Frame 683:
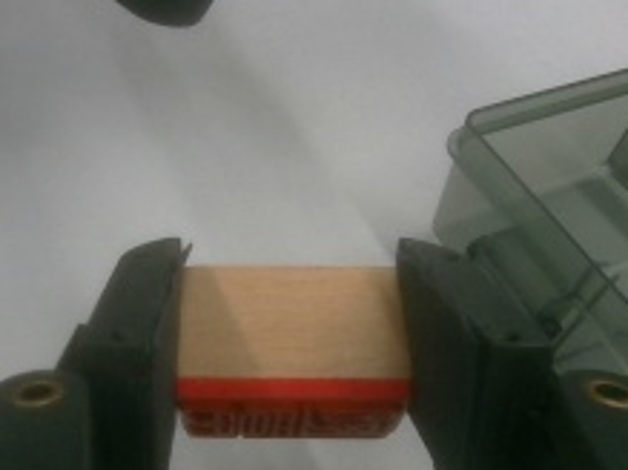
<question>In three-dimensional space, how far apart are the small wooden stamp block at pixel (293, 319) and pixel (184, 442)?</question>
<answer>about 7.3 centimeters</answer>
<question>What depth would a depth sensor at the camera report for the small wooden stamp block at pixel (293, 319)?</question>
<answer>about 8.4 centimeters</answer>
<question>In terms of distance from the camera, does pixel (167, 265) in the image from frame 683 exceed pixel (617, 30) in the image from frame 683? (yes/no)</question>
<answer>no</answer>
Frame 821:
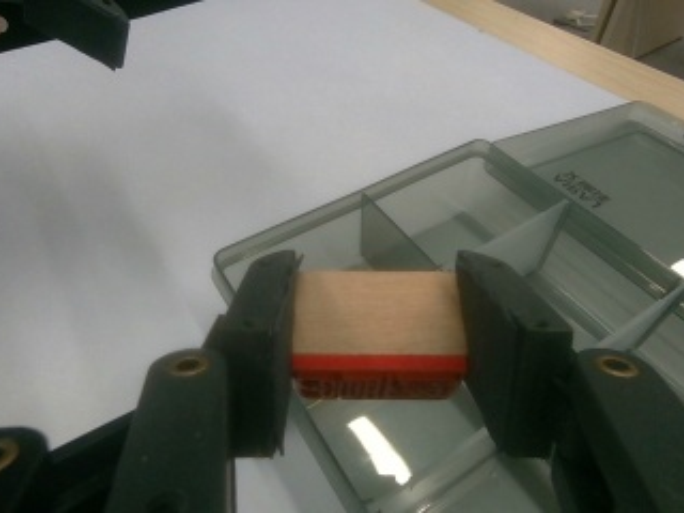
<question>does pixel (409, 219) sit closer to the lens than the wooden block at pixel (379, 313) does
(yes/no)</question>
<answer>no</answer>
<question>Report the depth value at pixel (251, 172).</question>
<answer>about 26.1 centimeters</answer>
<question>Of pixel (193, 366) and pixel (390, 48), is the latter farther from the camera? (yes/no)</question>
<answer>yes</answer>
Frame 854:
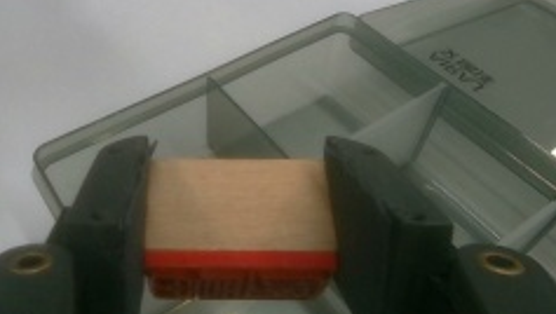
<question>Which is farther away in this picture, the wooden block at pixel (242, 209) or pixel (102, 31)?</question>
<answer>pixel (102, 31)</answer>
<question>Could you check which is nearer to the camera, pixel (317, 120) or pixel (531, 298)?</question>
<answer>pixel (531, 298)</answer>
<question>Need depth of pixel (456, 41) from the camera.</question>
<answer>about 24.8 centimeters</answer>
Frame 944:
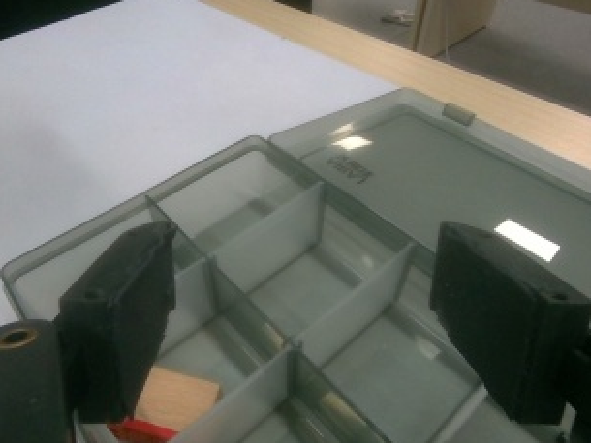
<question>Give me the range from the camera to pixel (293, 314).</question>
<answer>about 19.3 centimeters</answer>
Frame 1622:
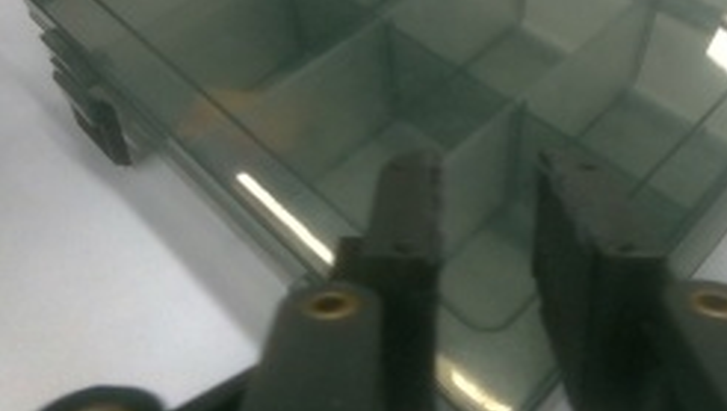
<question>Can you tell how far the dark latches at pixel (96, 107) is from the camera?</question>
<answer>about 19.2 centimeters</answer>
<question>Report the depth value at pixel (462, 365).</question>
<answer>about 11.6 centimeters</answer>
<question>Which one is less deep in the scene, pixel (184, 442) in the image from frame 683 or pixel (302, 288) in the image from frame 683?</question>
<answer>pixel (302, 288) in the image from frame 683</answer>
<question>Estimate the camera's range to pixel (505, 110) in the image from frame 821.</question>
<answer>about 29.9 centimeters</answer>
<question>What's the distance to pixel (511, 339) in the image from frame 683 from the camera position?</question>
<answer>about 7.0 centimeters</answer>
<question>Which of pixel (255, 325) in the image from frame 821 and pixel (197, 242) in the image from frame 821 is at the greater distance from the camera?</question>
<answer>pixel (197, 242) in the image from frame 821</answer>
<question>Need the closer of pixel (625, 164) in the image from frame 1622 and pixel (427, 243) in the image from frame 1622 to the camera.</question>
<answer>pixel (427, 243) in the image from frame 1622</answer>
